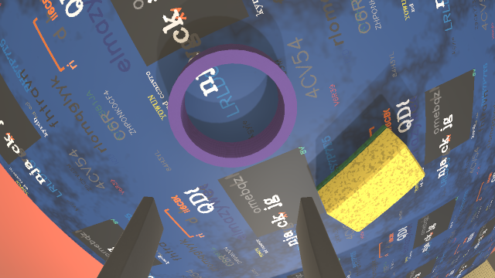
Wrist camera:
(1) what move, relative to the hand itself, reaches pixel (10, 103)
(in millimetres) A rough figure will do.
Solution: left: 228; up: 24; forward: 97
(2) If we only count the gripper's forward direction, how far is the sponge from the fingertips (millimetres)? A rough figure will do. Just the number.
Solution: 93
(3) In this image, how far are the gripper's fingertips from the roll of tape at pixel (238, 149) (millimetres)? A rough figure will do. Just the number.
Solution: 114
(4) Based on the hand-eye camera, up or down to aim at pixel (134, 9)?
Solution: up
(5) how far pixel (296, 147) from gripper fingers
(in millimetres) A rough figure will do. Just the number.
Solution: 143
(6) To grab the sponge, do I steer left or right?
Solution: right
